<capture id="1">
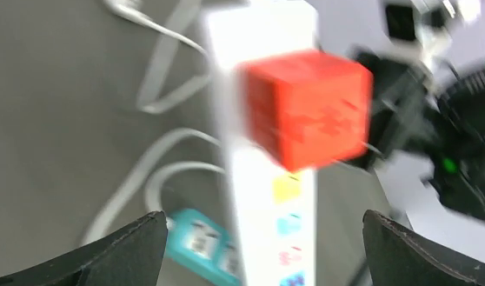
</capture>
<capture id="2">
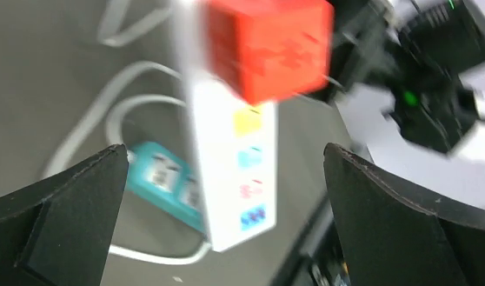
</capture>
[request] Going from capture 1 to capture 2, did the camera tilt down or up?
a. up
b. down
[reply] b
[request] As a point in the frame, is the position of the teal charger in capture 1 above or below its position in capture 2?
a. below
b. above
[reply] a
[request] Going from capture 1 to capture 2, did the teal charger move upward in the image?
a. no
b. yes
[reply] b
